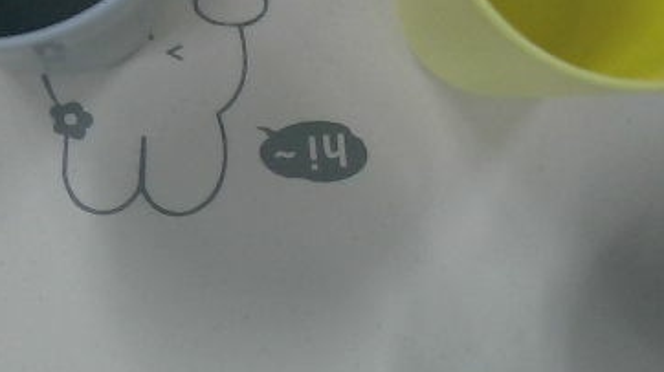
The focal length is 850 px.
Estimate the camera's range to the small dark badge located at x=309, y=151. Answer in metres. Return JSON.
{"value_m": 0.225}
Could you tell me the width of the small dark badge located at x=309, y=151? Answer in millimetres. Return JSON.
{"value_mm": 15}
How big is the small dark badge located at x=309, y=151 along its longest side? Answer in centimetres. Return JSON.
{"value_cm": 2.8}
